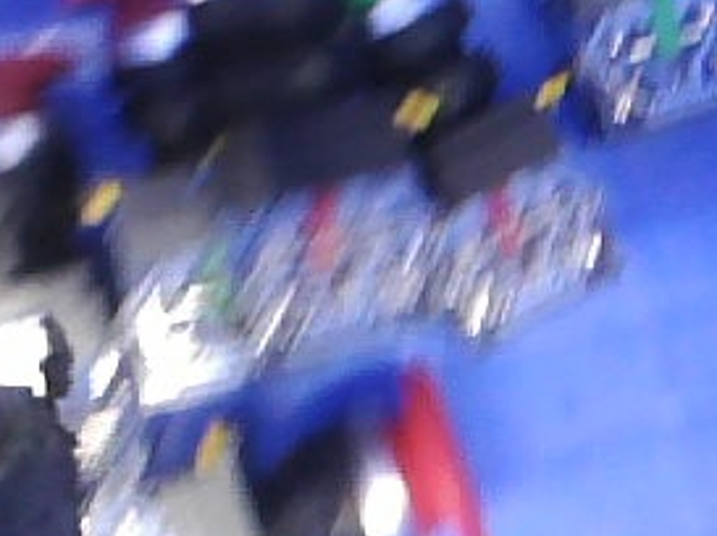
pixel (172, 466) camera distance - 23.6 centimetres
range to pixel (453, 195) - 23.2 centimetres
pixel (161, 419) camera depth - 23.6 centimetres
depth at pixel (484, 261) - 23.3 centimetres
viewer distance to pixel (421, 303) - 20.9 centimetres
